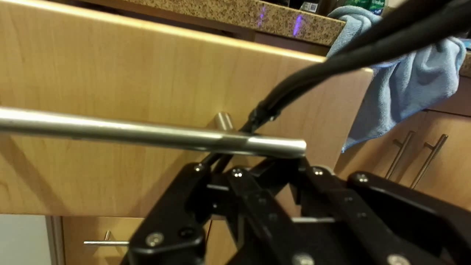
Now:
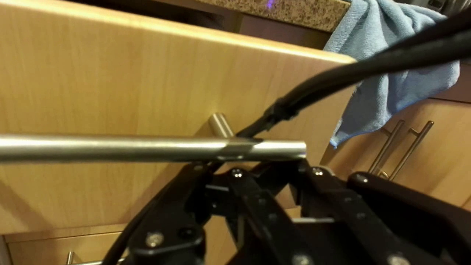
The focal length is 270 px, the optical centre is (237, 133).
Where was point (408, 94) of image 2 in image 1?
[411, 103]
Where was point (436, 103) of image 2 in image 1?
[450, 118]
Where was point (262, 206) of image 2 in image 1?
on the gripper
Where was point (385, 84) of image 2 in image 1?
[385, 93]
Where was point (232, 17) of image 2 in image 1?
[248, 35]
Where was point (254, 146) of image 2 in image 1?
moved
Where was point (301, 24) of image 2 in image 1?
[303, 39]
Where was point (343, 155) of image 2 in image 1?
[358, 163]
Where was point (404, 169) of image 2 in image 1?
[424, 185]
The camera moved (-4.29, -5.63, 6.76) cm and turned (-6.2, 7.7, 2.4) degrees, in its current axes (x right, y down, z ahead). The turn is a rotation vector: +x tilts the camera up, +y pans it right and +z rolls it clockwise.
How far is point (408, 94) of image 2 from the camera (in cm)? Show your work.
Same point in image 1: (411, 103)
Lens distortion: small
With the camera's turn undone = (411, 103) rotated by (6.2, -7.7, -2.4) degrees = (364, 70)
Parallax in x = 364 − 408 = -44 px
Pixels from centre = 364 − 237 = 127 px
Depth = (focal length × move right − pixels from centre × move ahead) / parallax = (270 × (-4.29) − 127 × 6.76) / (-44) = (-1158.3 − 858.52) / (-44) = -2016.82 / (-44) = 45.8 cm
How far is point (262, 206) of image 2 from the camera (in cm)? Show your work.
Same point in image 1: it moves with the camera, so can't triangulate
Depth by eye ≈ 9.4 cm
